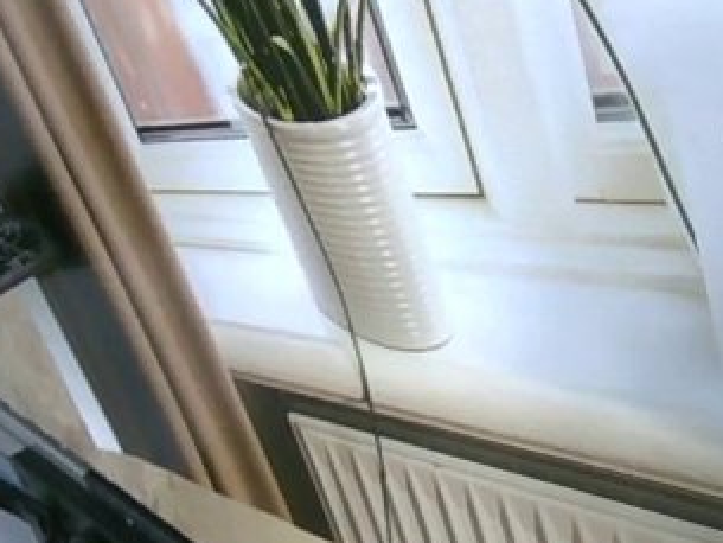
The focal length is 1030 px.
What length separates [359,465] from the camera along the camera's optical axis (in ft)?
0.79

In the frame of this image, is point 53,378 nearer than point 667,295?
No

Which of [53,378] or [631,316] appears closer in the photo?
[631,316]

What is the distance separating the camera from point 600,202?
0.474 feet

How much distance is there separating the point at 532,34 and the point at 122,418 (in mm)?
254

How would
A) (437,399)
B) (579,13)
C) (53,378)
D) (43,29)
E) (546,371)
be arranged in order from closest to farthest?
(579,13) < (546,371) < (437,399) < (43,29) < (53,378)

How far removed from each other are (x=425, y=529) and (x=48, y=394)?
0.23 meters

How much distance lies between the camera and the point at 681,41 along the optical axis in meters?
0.12

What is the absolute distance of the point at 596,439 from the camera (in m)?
0.17

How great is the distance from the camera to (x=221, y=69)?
0.689 ft

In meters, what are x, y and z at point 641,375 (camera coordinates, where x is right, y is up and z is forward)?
(0.042, -0.016, 0.153)

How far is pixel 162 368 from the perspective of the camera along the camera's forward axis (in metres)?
0.31

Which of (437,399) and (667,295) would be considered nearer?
(667,295)

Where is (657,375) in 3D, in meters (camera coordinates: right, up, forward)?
(0.044, -0.015, 0.149)

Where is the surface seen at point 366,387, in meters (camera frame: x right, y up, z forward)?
(0.002, -0.025, 0.222)

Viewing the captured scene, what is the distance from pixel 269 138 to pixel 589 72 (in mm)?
85

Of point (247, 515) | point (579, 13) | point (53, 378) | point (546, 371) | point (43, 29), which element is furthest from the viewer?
point (53, 378)

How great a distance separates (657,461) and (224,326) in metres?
0.13

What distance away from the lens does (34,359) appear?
1.351 ft

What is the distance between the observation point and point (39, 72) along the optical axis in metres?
0.28

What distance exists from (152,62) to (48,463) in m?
0.31

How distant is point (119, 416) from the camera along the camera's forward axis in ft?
1.19

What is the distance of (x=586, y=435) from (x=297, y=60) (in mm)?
80
